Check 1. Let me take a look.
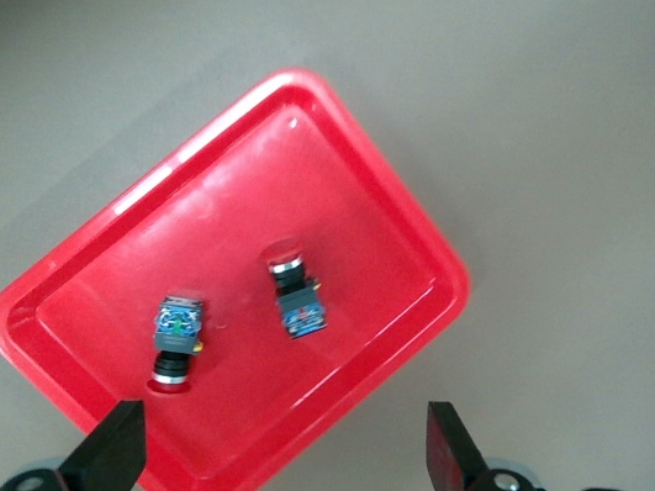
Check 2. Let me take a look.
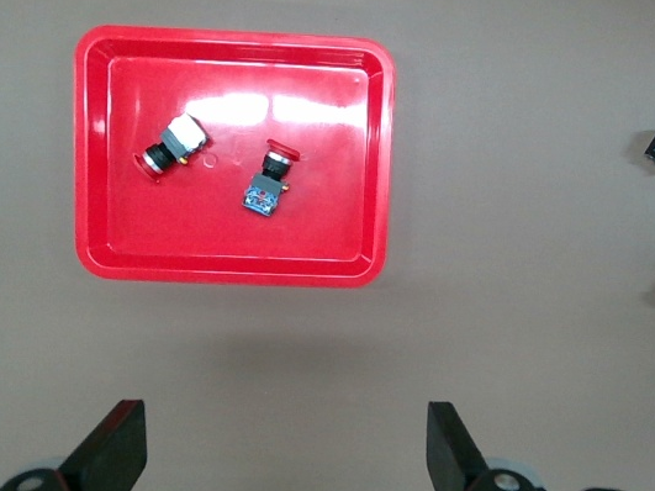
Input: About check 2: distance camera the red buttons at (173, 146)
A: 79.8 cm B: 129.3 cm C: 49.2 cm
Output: C
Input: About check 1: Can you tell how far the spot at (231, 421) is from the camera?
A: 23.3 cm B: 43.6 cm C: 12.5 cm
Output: B
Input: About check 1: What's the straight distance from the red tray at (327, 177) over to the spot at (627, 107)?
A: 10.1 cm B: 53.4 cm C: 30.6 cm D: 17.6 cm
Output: C
